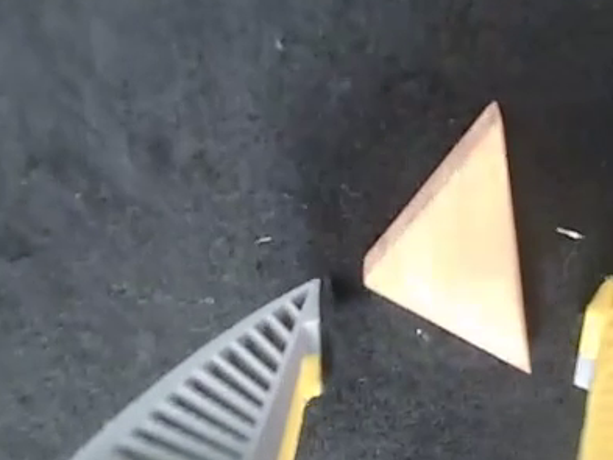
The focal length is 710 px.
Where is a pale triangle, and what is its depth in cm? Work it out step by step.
Pixel: (460, 242)
Opposite edges: (367, 253), (514, 237)
Apparent span = sqrt((514 - 367)**2 + (253 - 237)**2) = 148 px
Actual span ~ 2.3 cm
Distance from the camera = focal length * actual span / apparent span = 710 * 2.3 / 148 = 11.0 cm
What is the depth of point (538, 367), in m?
0.129
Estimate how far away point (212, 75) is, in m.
0.100
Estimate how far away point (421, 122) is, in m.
0.104
